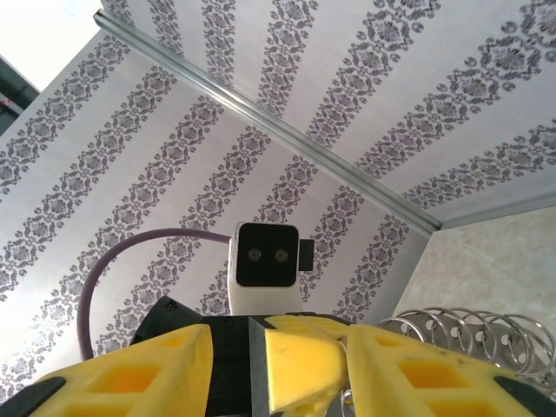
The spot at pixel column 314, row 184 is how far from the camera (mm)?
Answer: about 829 millimetres
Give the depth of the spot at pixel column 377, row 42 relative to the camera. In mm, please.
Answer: about 471 millimetres
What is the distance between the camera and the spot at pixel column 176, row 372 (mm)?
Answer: about 67 millimetres
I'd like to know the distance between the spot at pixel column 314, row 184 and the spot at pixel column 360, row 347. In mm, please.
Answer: about 758 millimetres
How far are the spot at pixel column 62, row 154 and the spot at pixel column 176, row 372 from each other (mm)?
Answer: about 847 millimetres
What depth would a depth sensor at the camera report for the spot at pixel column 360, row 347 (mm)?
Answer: about 80 millimetres
